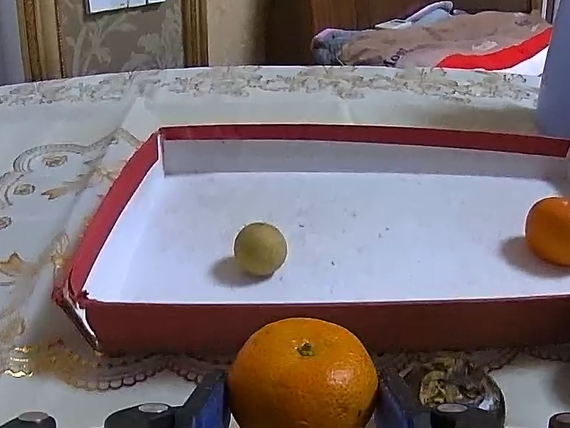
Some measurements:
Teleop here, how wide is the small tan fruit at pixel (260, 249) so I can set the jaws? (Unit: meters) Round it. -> 0.03
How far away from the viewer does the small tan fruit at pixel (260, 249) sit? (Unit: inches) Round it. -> 11
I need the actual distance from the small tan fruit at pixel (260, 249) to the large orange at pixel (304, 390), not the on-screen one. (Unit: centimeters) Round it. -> 14
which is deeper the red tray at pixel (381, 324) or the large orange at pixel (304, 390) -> red tray
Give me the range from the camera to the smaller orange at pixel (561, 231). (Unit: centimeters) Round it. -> 28
